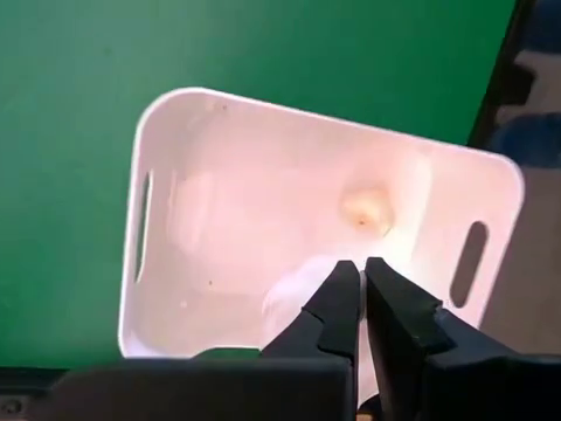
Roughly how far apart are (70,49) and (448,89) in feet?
0.786

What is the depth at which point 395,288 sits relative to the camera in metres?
0.080

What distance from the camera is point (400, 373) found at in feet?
0.210

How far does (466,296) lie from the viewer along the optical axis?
8.93 inches

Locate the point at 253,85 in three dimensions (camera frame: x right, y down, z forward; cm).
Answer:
(-1.7, -7.8, 24.2)

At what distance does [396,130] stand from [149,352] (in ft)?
0.689

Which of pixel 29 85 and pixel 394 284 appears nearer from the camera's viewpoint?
pixel 394 284

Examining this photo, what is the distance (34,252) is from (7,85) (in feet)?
0.319

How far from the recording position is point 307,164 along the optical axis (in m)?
0.261

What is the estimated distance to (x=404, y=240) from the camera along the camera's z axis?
0.930 ft

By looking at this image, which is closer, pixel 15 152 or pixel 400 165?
pixel 15 152

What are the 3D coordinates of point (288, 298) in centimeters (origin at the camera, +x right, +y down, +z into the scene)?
(0.6, 6.7, 28.7)

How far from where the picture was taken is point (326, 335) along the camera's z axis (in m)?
0.063

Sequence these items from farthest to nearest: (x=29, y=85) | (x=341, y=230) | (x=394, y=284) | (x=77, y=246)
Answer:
(x=341, y=230) → (x=77, y=246) → (x=29, y=85) → (x=394, y=284)

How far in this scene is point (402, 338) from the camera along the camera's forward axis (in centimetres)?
6.2

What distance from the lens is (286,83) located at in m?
0.244

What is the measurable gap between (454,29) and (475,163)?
11.0cm

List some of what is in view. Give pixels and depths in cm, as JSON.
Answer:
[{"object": "white tray", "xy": [178, 176], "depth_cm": 24.8}]
